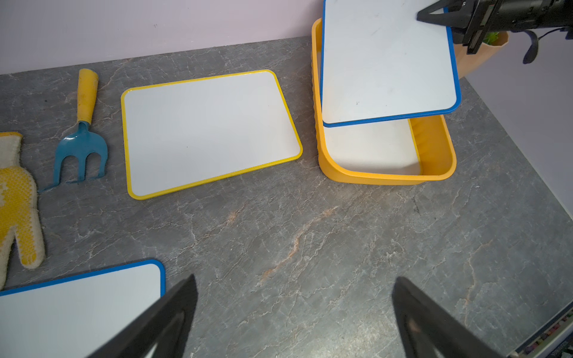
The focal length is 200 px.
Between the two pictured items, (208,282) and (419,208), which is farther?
(419,208)

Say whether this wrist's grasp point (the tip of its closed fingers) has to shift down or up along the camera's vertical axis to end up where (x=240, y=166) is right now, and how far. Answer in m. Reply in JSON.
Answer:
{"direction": "up", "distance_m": 0.066}

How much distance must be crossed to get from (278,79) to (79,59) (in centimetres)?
39.6

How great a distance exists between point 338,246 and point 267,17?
0.484 metres

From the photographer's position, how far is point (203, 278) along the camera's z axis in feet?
0.968

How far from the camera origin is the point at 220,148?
36.8 cm

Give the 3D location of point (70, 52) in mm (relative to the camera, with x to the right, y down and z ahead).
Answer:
(-419, -223, 385)

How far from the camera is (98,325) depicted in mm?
260

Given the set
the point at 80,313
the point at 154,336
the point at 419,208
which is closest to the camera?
the point at 154,336

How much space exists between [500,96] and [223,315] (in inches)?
30.36

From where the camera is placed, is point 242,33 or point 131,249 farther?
point 242,33

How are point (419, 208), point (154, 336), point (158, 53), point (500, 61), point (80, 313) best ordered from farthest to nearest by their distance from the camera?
point (500, 61)
point (158, 53)
point (419, 208)
point (80, 313)
point (154, 336)

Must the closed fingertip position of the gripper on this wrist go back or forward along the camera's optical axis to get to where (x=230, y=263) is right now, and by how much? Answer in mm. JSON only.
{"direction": "forward", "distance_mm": 212}

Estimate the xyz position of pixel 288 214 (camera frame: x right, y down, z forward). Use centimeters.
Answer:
(0.0, 6.1, 34.7)

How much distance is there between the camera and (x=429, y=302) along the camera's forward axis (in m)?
0.078

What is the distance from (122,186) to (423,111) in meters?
0.481

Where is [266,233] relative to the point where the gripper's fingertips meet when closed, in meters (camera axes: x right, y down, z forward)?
(-0.037, 0.037, 0.235)

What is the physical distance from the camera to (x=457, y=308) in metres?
0.333

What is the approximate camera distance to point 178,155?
0.351 metres

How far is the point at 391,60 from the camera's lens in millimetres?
324

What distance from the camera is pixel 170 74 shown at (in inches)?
16.12

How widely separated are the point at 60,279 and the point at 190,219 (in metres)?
0.169

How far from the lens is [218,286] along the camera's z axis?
0.967 ft

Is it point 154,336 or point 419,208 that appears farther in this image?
point 419,208

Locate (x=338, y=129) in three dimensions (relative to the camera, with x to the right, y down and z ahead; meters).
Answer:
(0.101, -0.088, 0.406)

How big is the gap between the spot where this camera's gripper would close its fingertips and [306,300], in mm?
246

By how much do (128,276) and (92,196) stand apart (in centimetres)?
13.3
